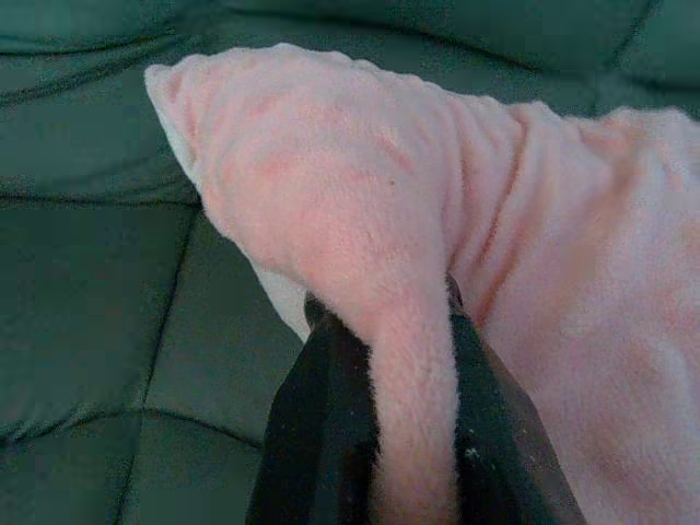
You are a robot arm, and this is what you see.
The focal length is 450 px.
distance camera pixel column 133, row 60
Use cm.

Close to 41.0cm.

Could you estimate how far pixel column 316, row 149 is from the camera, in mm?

Pixel column 316, row 149 sits about 77mm away.

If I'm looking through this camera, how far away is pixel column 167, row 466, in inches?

That's 12.4in.

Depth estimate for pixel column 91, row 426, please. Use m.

Approximately 0.320m.

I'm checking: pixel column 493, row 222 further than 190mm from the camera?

no

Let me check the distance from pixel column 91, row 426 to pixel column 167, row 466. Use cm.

Approximately 6.5cm.

